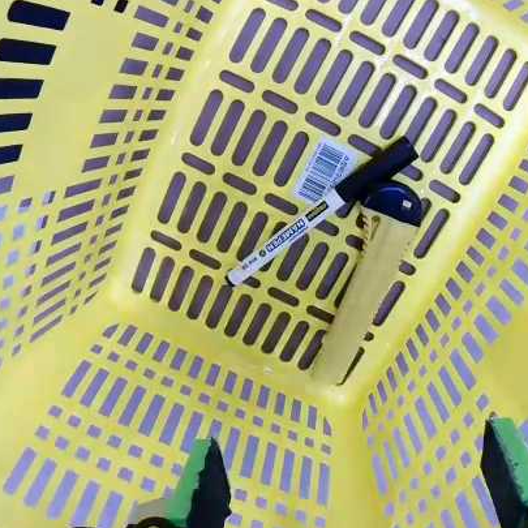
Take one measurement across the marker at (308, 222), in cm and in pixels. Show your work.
True size ≈ 13.6 cm
Edges: (228, 283), (410, 146)
Size in pixels = √((410 − 228)² + (283 − 146)²) = 228 px
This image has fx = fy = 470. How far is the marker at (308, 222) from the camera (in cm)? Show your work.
Depth = focal length × true size / size in pixels = 470 × 13.6 / 228 = 28.0 cm
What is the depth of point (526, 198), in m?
0.237
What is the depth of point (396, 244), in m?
0.273
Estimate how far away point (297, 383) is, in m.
0.325
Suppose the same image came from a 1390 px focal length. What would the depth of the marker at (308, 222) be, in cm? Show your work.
Depth = focal length × true size / size in pixels = 1390 × 13.6 / 228 = 82.9 cm
